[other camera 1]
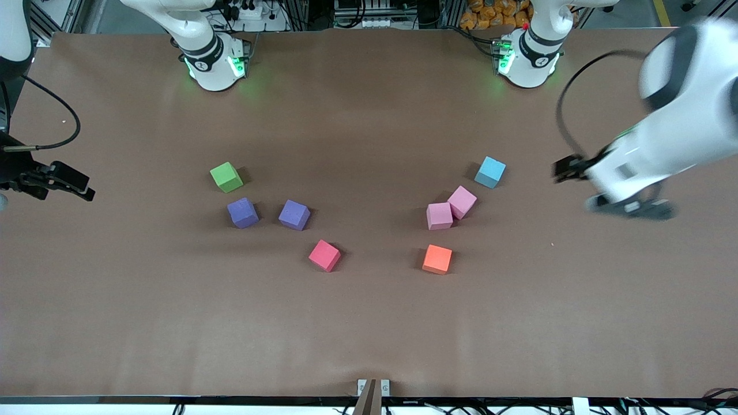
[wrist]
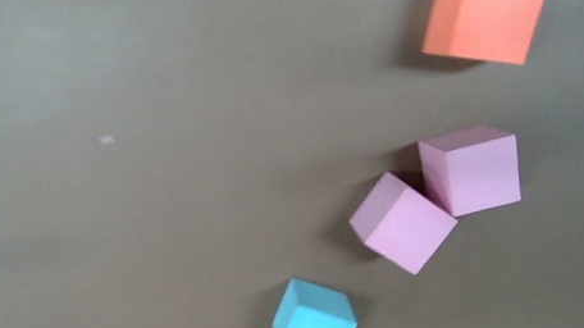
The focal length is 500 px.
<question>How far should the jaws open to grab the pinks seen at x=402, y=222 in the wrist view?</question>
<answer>8.3 cm</answer>
